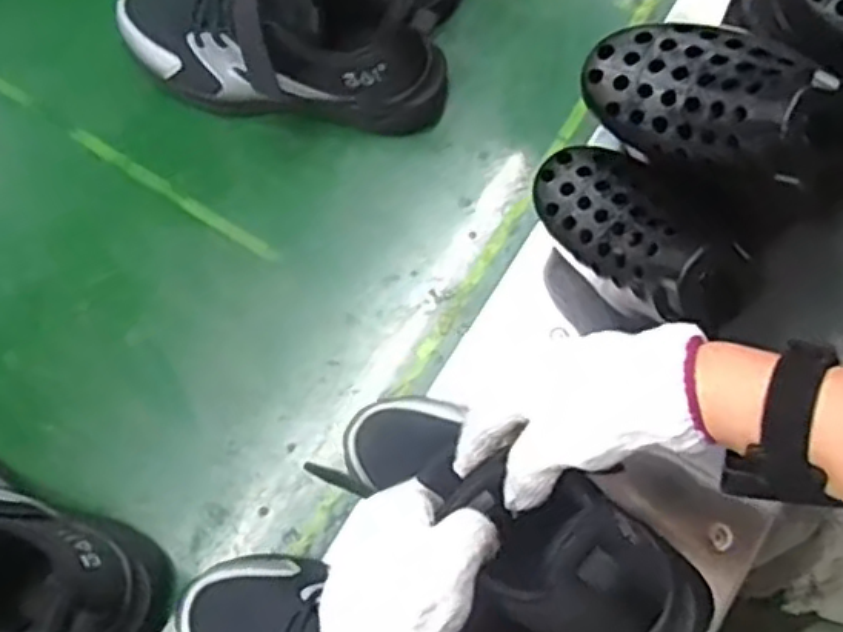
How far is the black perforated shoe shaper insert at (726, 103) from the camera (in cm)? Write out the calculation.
Endpoints: (581, 78), (838, 114)
True size ≈ 14.2 cm
Apparent size = √((838 − 581)² + (114 − 78)²) = 260 px
Focal length ≈ 870 px
Depth = focal length × true size ÷ apparent size = 870 × 14.2 ÷ 260 = 47.5 cm
